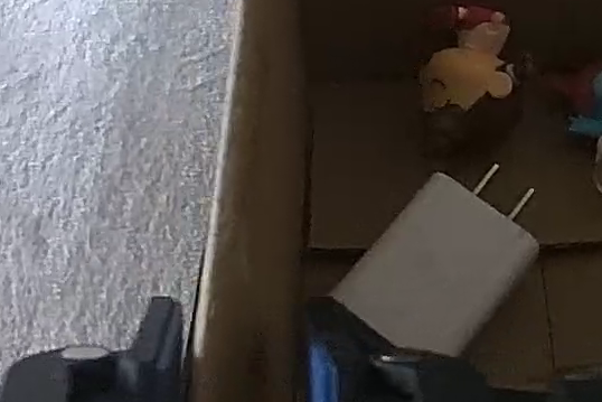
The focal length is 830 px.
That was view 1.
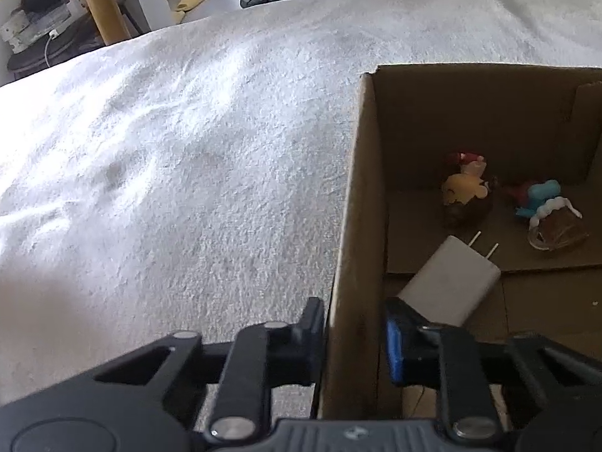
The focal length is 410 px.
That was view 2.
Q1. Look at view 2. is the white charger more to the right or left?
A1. Right.

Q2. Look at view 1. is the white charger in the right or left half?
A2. Right.

